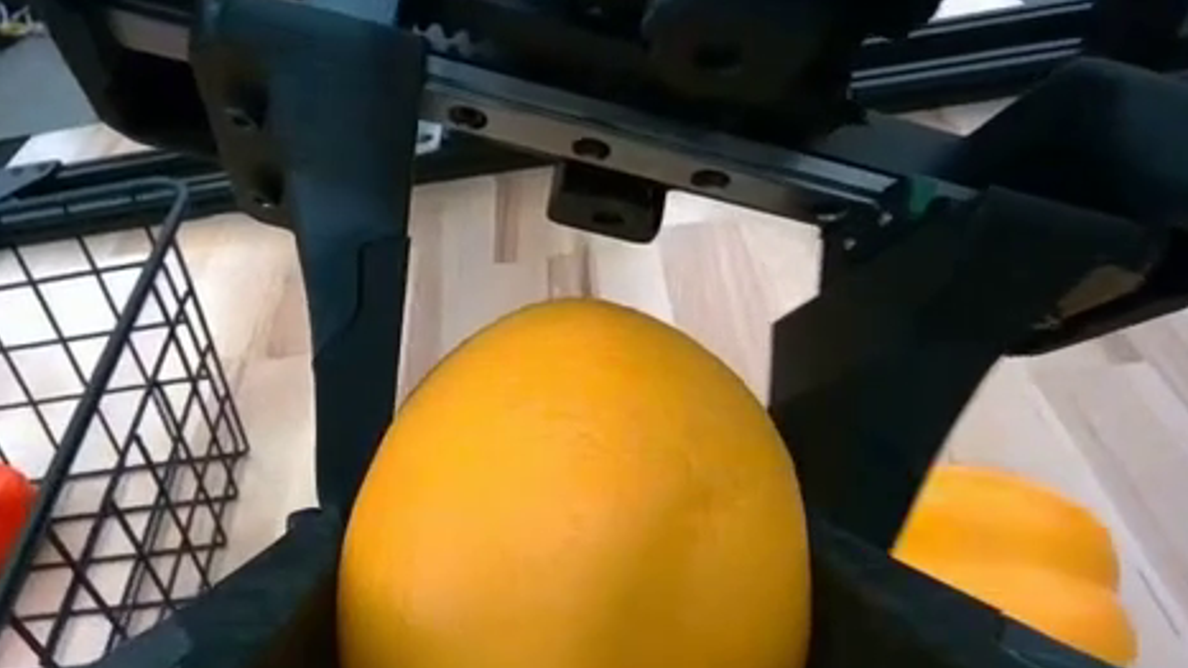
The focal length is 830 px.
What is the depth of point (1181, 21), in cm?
44.4
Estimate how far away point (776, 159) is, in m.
0.131
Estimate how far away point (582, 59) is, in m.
0.121
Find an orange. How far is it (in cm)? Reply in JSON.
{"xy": [574, 569], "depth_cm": 7.7}
